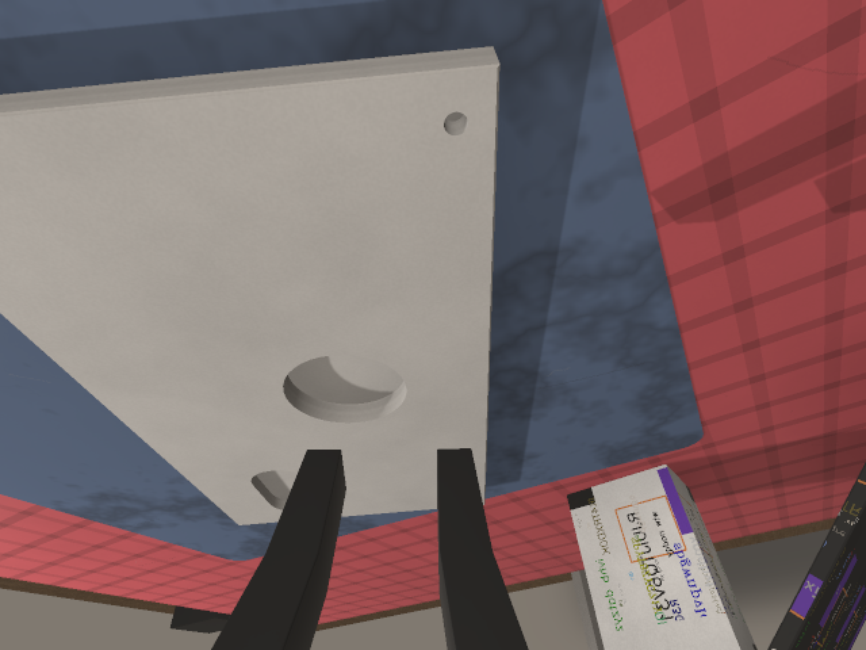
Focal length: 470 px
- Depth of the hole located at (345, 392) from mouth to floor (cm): 0.8
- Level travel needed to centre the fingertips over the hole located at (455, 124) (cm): 7.6
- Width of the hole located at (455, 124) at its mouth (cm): 0.5
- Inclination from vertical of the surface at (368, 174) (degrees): 90
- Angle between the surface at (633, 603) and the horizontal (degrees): 90
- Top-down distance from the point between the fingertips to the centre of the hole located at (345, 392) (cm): 2.2
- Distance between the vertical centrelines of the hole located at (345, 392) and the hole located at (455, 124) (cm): 9.5
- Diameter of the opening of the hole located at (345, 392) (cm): 4.0
